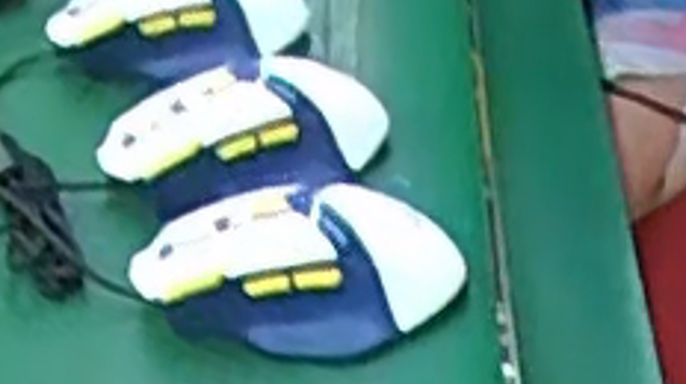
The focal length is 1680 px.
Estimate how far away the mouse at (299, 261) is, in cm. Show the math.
Edges: (129, 272), (467, 272)
Physical size ~ 12.6 cm
Size in pixels = 467 - 129 = 338 px
Distance from the camera = focal length * physical size / size in pixels = 1680 * 12.6 / 338 = 62.6 cm
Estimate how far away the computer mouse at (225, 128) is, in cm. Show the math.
Edges: (99, 164), (382, 103)
Physical size ~ 12.1 cm
Size in pixels = sqrt((382 - 99)**2 + (164 - 103)**2) = 289 px
Distance from the camera = focal length * physical size / size in pixels = 1680 * 12.1 / 289 = 70.3 cm
